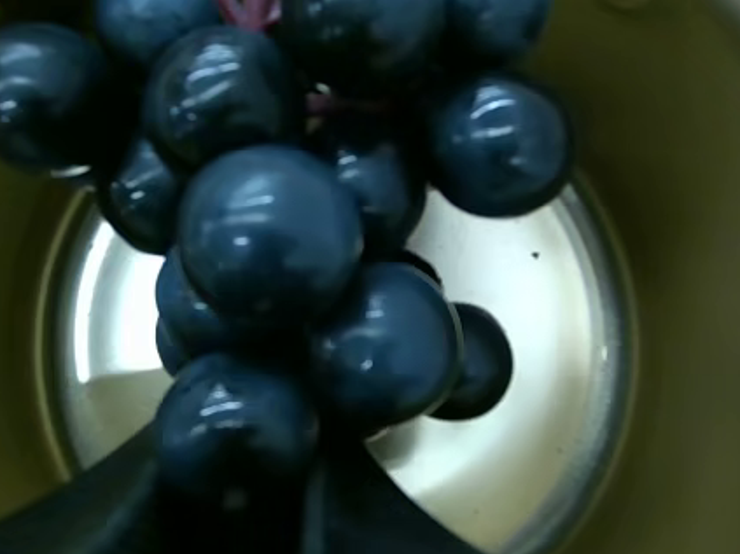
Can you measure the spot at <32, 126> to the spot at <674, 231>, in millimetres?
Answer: 105mm
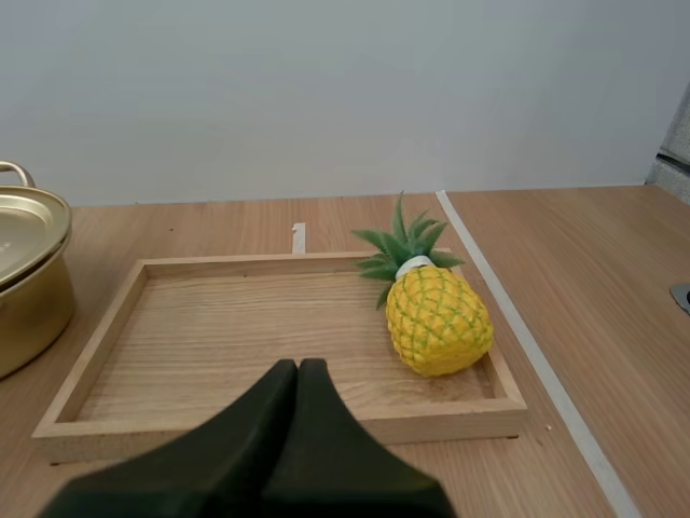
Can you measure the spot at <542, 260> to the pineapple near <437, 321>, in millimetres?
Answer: 201mm
